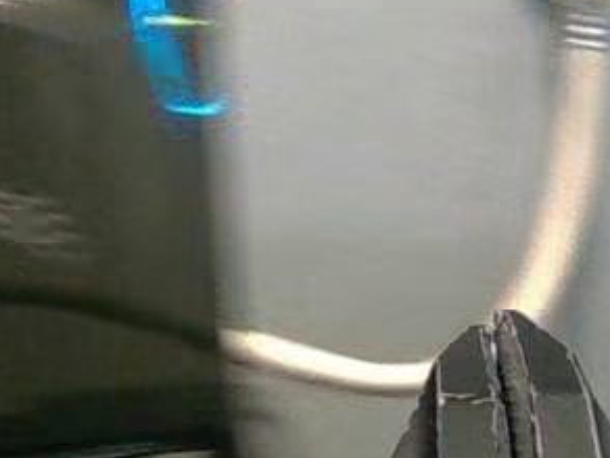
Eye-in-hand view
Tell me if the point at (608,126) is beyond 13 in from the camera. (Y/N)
Y
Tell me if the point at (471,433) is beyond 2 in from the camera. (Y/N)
Y
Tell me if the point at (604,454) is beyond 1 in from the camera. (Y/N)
Y
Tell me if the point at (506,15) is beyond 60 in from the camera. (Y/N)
N
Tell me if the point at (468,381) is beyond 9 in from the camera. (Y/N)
N
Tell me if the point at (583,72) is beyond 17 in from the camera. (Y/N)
Y
